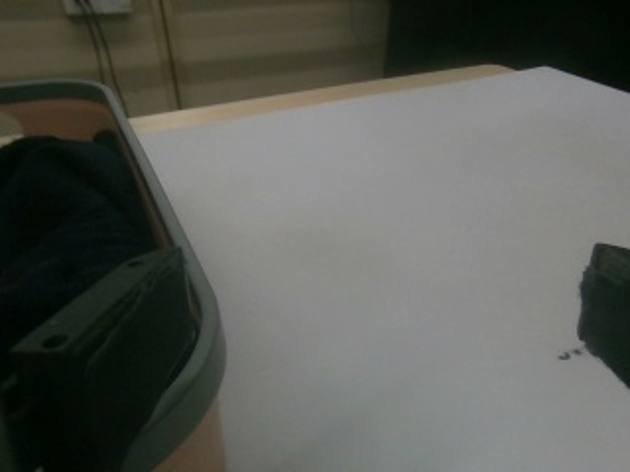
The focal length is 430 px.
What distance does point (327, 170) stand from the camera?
379 mm

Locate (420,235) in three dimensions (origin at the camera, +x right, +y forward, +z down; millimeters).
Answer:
(77, 305, -1)

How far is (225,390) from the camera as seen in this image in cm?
20.5

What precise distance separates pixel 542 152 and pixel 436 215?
0.180m

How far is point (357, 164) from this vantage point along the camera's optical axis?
0.389 meters

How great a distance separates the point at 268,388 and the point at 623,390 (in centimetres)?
17.7

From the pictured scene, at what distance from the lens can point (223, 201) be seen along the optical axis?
0.335m

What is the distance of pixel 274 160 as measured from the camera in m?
0.392

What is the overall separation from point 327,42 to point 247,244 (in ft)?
5.426

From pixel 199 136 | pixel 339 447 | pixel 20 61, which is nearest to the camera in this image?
pixel 339 447

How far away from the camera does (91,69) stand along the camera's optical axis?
133.6cm

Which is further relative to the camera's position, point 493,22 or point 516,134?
point 493,22

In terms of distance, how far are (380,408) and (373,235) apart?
0.442 feet

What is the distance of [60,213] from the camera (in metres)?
0.209

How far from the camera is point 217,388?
0.117 metres

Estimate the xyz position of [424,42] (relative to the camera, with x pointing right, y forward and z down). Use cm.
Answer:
(40.1, 153.5, -71.0)

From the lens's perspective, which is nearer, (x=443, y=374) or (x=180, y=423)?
(x=180, y=423)
